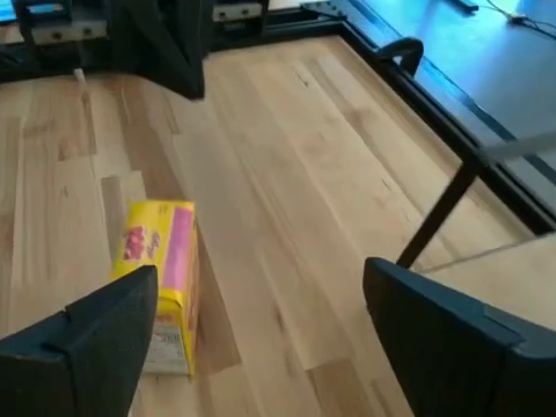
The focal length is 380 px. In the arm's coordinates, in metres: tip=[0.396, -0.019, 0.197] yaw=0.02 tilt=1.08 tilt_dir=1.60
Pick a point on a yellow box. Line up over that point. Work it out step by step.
Yellow box: at (159, 232)
Where the gripper would land: below the image
Error right in the image: about -0.051 m
Error up in the image: about 0.076 m
Image right, in the arm's axes = (cos(yaw), sin(yaw)) = (cos(0.02), sin(0.02)) = (1.000, 0.020)
Image up, in the arm's axes = (-sin(yaw), cos(yaw)) = (-0.020, 1.000)
Move = error right * image right + error up * image up = -0.051 * (1.000, 0.020) + 0.076 * (-0.020, 1.000) = (-0.053, 0.075) m
Goal = tip + move = (0.396, -0.019) + (-0.053, 0.075) = (0.343, 0.056) m
Distance to move = sqrt((-0.053)^2 + 0.075^2) = 0.092 m
Lined up to begin with (within 0.02 m)? 0.092 >= 0.02, so no
